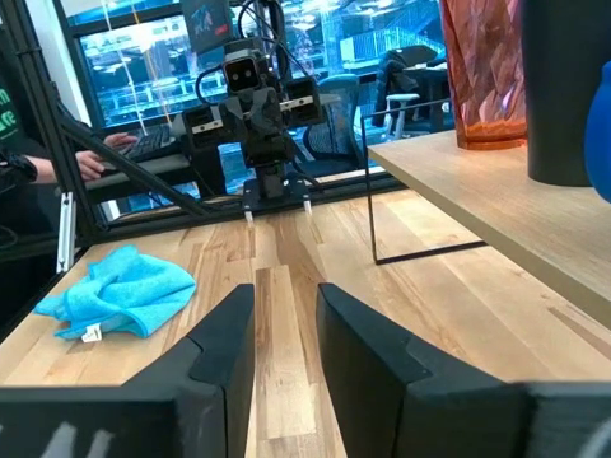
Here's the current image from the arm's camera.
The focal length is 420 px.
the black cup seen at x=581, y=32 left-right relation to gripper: right
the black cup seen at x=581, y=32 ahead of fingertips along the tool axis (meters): 0.14
